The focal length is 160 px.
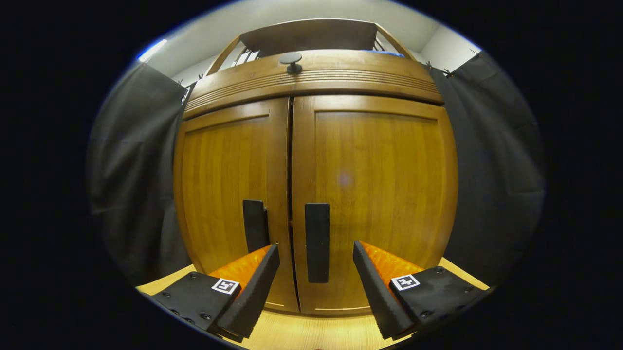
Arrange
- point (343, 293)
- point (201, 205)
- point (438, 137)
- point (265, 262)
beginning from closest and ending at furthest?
point (265, 262) < point (438, 137) < point (343, 293) < point (201, 205)

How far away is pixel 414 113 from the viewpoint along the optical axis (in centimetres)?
19.7

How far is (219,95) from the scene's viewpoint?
240 millimetres

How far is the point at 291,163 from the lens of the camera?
9.21 inches

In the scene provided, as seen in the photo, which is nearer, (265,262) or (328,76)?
(265,262)

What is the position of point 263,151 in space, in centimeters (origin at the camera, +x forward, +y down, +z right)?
(23.4, -4.8, -8.0)

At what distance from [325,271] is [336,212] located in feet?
0.346

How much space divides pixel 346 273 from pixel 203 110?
459 millimetres

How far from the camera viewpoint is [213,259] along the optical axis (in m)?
0.253

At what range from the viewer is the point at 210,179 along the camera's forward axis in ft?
0.802

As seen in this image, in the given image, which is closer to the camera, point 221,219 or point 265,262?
point 265,262

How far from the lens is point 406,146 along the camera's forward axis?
20.2 centimetres

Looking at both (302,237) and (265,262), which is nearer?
(265,262)

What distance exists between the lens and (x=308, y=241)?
0.197m

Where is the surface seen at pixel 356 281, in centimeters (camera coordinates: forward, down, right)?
(21.3, 20.8, 7.6)

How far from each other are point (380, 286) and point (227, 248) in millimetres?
292

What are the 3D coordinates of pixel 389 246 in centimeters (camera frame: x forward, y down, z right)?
(20.6, 12.2, 12.2)

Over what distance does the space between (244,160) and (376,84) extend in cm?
27.1

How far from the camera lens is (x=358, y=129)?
21.2 cm

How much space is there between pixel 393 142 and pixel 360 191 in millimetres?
99

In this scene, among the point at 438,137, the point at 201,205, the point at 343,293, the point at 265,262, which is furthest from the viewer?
the point at 201,205

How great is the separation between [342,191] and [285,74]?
0.865ft

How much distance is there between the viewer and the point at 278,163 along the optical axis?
0.231 m
